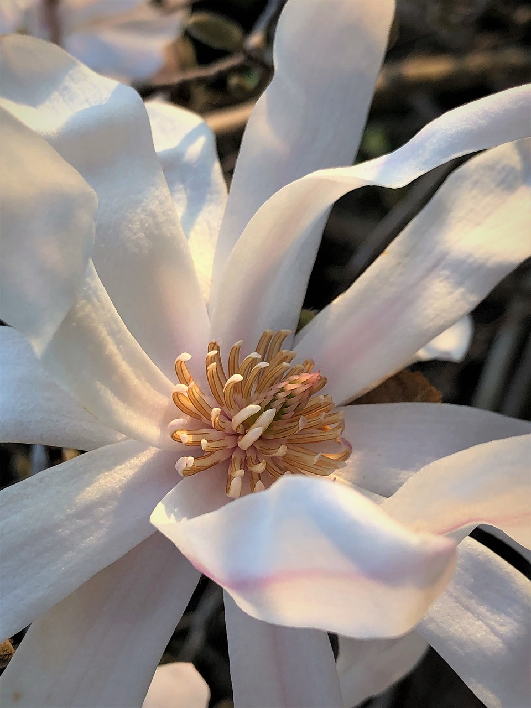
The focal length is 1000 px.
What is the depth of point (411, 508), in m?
0.102
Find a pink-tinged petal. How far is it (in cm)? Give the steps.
Pixel: (315, 559)
Endpoints: (151, 519), (442, 587)
Span in the image = sqrt((442 - 151)^2 + (587 - 519)^2) = 299 px
Physical span ≈ 2.9 cm
Distance from the camera = focal length * physical span / span in the image = 1000 * 2.9 / 299 = 9.7 cm
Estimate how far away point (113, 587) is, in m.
0.124
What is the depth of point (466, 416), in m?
0.133
